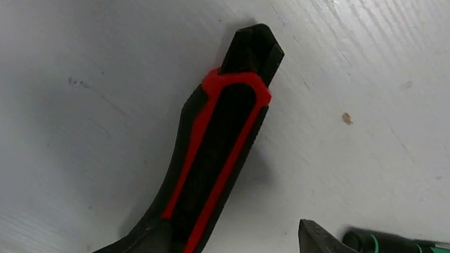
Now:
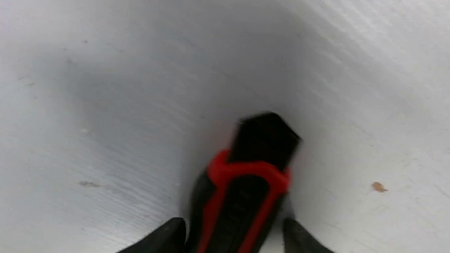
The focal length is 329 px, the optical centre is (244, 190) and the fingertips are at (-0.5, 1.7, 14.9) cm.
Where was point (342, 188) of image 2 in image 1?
[318, 117]
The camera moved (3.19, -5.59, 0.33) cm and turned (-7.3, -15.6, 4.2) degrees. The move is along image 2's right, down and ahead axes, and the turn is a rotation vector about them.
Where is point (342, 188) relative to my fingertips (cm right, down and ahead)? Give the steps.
Match in image 1: (318, 117)
Lens distortion: small
Without the rotation = (318, 117) rotated by (7.3, 15.6, -4.2) degrees = (418, 51)
Disparity in y = 51 - 188 = -137 px
Pixels from centre = 51 - 190 = -139 px
Depth = (focal length * move down - pixels from centre * move ahead) / disparity = (329 * (-5.59) - (-139) * 0.33) / (-137) = (-1839.11 - (-45.87)) / (-137) = -1793.24 / (-137) = 13.1 cm
Right of the camera = (x - centre x) * depth / focal length = (342 - 244) * 13.1 / 329 = 3.9 cm
Down from the camera = (y - centre y) * depth / focal length = (188 - 190) * 13.1 / 329 = -0.1 cm
Offset = (right, down, depth) - fingertips = (3.9, -0.1, 13.1) - (-0.5, 1.7, 14.9) = (4.4, -1.8, -1.8) cm
If I closed now, would that point be between the fingertips? no
